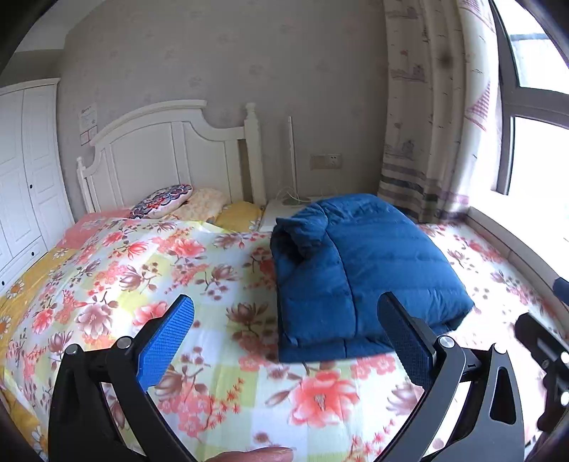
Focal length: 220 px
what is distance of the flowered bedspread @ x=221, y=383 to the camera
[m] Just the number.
0.211
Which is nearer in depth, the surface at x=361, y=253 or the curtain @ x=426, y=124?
surface at x=361, y=253
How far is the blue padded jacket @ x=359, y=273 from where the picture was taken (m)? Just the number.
0.233
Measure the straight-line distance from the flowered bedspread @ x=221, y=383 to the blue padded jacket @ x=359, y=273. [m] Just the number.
0.210
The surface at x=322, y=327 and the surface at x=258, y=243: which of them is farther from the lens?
surface at x=258, y=243
